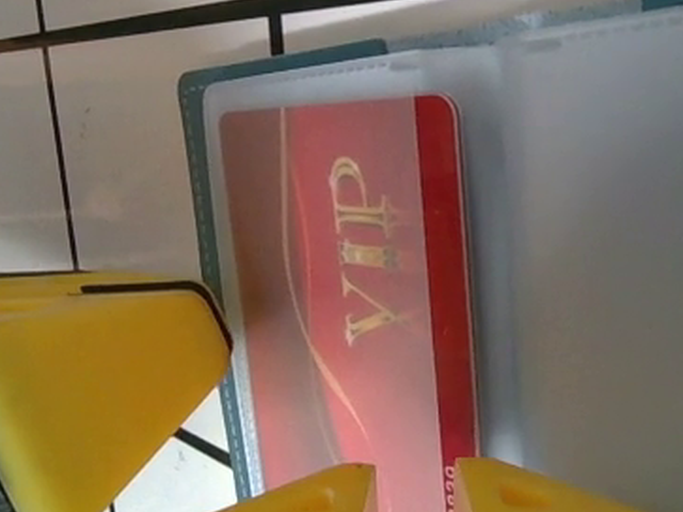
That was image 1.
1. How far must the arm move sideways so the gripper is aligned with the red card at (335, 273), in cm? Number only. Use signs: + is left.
1.2
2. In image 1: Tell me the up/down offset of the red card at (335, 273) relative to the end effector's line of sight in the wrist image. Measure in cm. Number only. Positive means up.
1.4
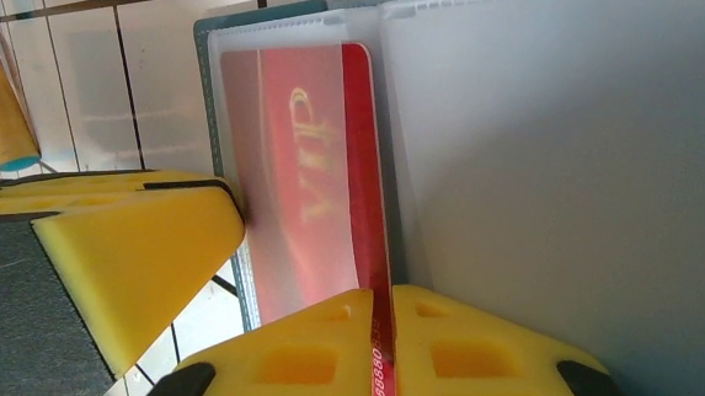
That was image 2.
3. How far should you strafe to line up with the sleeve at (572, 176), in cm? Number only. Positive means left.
-2.5
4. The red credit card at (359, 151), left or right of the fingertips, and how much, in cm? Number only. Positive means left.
0.5
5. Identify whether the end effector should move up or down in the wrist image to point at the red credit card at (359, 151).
up
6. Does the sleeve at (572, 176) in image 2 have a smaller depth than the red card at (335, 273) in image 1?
yes
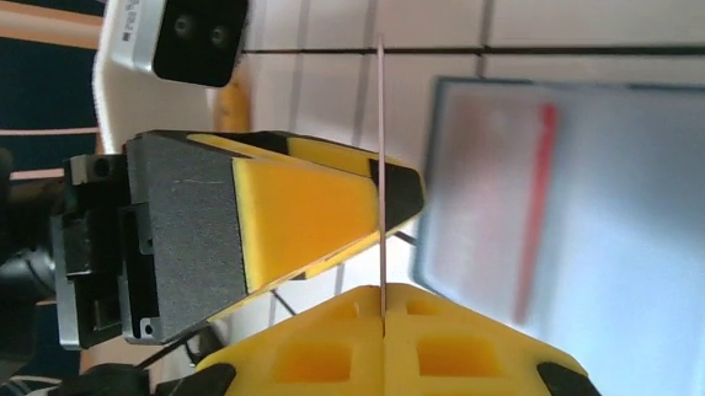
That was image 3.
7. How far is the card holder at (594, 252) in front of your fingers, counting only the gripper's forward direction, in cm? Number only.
5.4
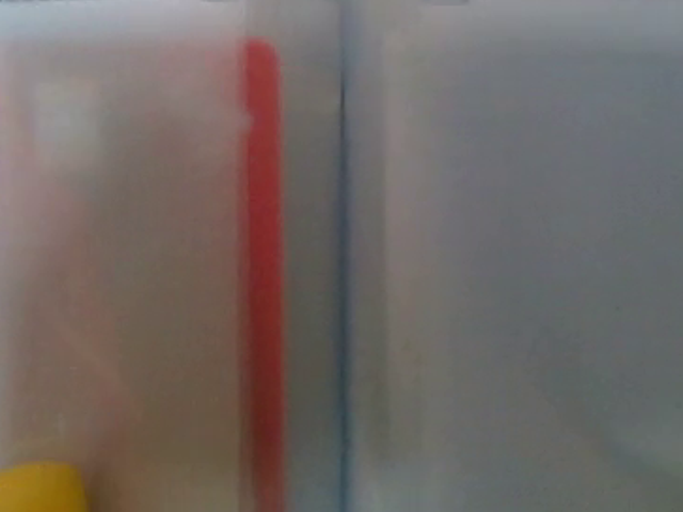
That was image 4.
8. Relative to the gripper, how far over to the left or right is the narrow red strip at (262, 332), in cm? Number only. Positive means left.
1.9
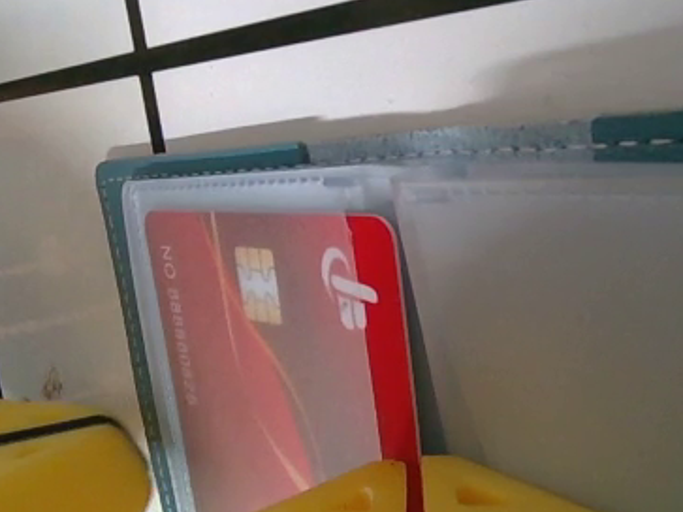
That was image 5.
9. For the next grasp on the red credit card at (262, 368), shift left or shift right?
left
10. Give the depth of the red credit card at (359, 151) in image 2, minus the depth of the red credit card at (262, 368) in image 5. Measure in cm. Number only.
-2.3
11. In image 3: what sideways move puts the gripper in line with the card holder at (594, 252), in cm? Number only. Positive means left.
-6.8
